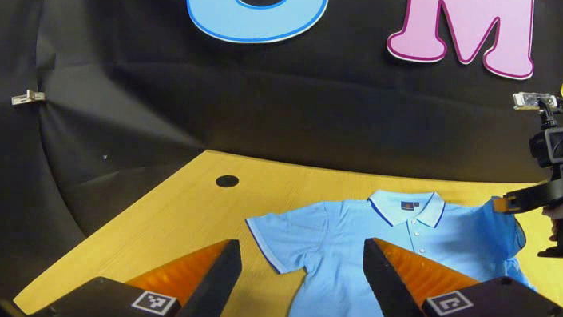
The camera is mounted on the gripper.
Which is nearest the camera out of the black cloth wall at (304, 100) and the wooden table at (176, 228)?
=> the wooden table
Depth-wise, the light blue polo shirt at (344, 259) or point (334, 142): which comes first?
=> the light blue polo shirt at (344, 259)
How far from the camera would you say point (372, 156) is? No need to be exact.
=> 56 cm
Depth of point (147, 258) from the viewer? No need to be exact.
=> 32 cm
Order point (469, 102) and point (183, 305) by distance to the camera: which is closest?
=> point (183, 305)
